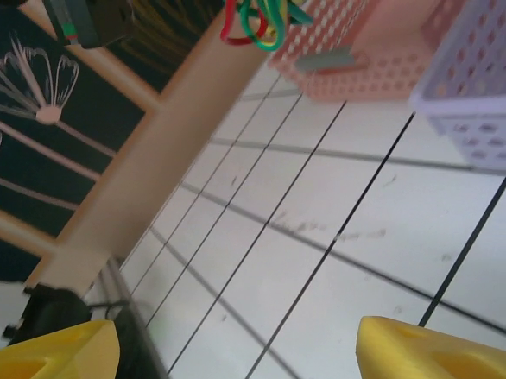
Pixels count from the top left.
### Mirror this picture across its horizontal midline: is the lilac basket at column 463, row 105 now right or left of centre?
right

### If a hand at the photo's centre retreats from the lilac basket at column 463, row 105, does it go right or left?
left

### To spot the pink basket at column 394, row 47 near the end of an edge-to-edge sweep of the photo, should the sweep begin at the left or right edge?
left

